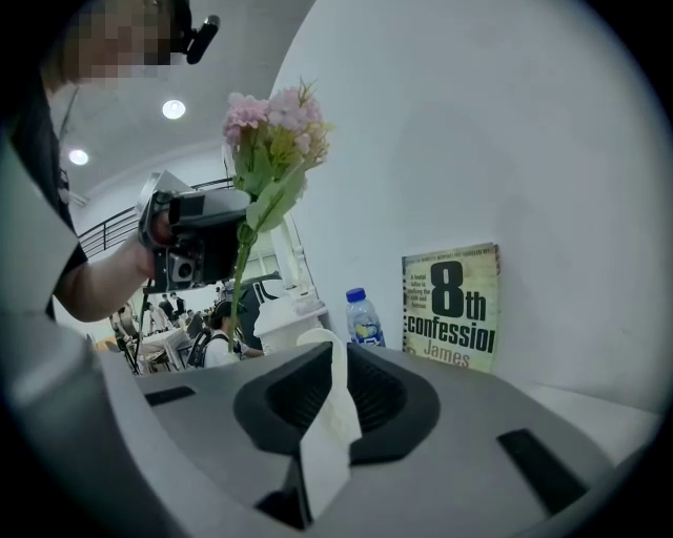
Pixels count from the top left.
Q1. distance camera the spot at pixel column 259, row 293
I need it in inches. No need to be exact.
A1. 71 inches.

Q2. distance camera the spot at pixel column 430, row 128
I need it in inches. No need to be exact.
A2. 8 inches.

Q3. Give me the difference in range between the spot at pixel column 344, row 151 and the spot at pixel column 416, row 293, the first being farther. I need it in inches. No need to be exact.
A3. 6 inches.

Q4. I'm checking: the spot at pixel column 428, row 206 further than 20 inches from the camera? Write 1 for yes and 0 for no.
A4. 0

Q5. Along the viewing direction, how far away is the spot at pixel column 363, row 189? I need it in inches. No need to be exact.
A5. 16 inches.

Q6. What's the depth of the spot at pixel column 255, row 156 in this frame? I need it in inches. No need to be exact.
A6. 5 inches.

Q7. Tell me how far it is between the spot at pixel column 430, row 128 and the spot at pixel column 259, row 293. I need it in inches. No need to be exact.
A7. 81 inches.

